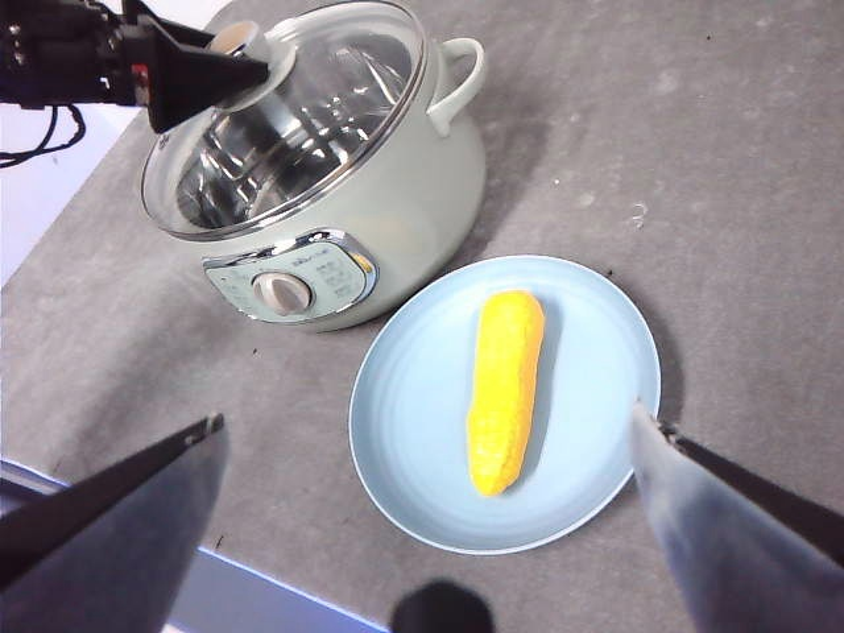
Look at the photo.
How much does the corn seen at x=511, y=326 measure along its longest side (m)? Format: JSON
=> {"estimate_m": 0.128}
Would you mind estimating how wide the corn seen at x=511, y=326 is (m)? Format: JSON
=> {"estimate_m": 0.035}
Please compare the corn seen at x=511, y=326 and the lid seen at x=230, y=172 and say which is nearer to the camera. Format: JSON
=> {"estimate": "corn"}
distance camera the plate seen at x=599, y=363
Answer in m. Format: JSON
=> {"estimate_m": 0.367}
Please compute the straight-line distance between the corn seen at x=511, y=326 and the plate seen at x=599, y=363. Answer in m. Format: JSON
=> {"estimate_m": 0.059}
